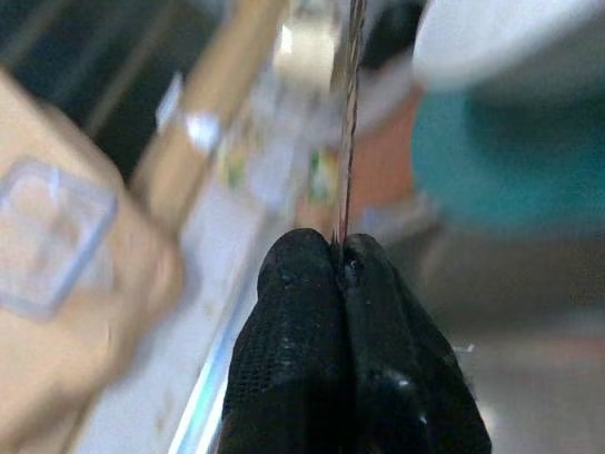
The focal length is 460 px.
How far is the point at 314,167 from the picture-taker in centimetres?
41.4

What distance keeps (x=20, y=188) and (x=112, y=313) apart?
142mm

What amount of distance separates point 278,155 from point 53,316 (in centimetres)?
25.0

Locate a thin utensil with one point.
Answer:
(351,104)

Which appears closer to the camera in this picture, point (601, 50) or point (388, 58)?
point (601, 50)

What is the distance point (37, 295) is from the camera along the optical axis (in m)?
0.365

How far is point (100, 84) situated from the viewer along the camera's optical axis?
562 mm

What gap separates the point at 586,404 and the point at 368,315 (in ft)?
0.998

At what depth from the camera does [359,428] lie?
61 mm

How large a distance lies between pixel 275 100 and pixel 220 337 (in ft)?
0.954

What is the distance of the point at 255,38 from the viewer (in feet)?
1.954

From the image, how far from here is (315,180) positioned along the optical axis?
41.3 centimetres

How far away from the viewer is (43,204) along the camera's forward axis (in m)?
0.400

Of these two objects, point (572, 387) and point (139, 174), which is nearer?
point (572, 387)

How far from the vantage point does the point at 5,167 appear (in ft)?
1.410

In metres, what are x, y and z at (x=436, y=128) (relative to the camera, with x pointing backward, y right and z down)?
(-0.237, 0.071, -0.052)

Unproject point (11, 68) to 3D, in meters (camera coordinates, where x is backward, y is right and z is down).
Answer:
(-0.521, -0.352, -0.192)
